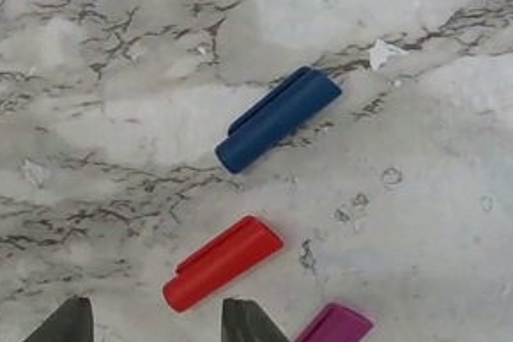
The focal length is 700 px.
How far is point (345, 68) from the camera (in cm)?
21.4
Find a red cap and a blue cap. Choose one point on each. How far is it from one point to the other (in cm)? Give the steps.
Red cap: at (246, 241), depth ≈ 21.8 cm
Blue cap: at (310, 89), depth ≈ 20.7 cm
Difference across the image ≈ 4.9 cm
Depth difference = 21.8 − 20.7 = 1.1 cm
Distance = √(difference across the image² + depth difference²) = √(4.9² + 1.1²) = 5.0 cm
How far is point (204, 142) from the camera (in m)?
0.228
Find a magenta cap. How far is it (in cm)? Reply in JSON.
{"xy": [336, 328], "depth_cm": 21.3}
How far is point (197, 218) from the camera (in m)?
0.231
